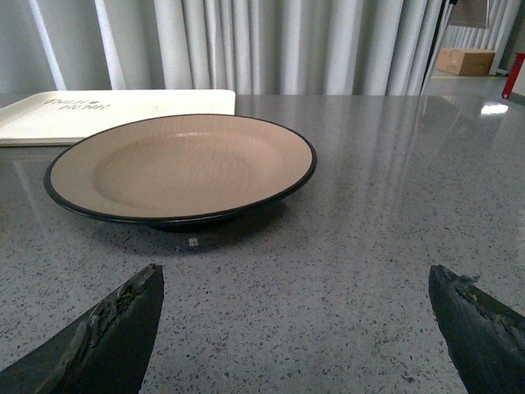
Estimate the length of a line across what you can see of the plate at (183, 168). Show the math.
Physical size ~ 20.9 cm
Edge pixels: (46, 173), (315, 166)
Size in the image = sqrt((315 - 46)**2 + (173 - 166)**2) = 269 px
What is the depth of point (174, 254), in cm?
24.1
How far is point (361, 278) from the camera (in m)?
0.224
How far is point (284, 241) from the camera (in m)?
0.258
